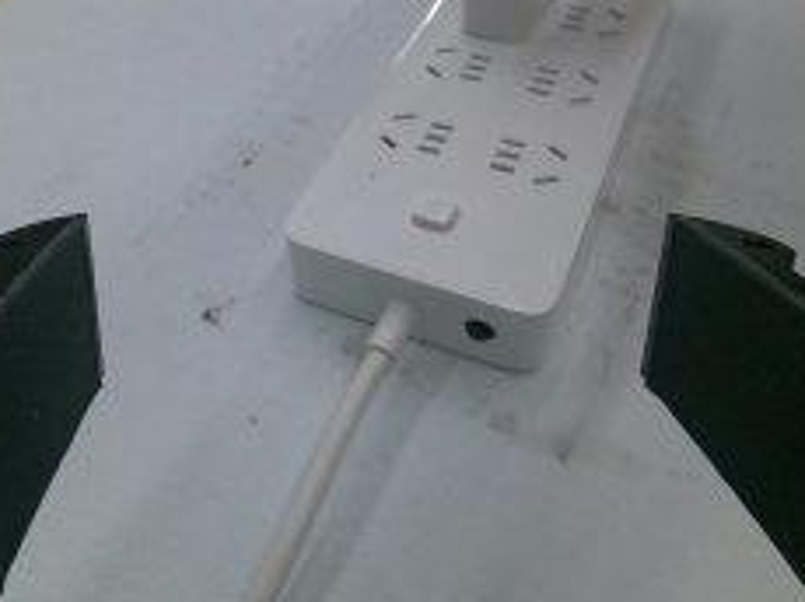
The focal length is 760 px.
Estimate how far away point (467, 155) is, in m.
0.253
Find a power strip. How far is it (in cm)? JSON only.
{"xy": [442, 215], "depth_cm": 23.4}
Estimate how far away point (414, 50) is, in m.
0.296
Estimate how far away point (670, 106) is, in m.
0.302
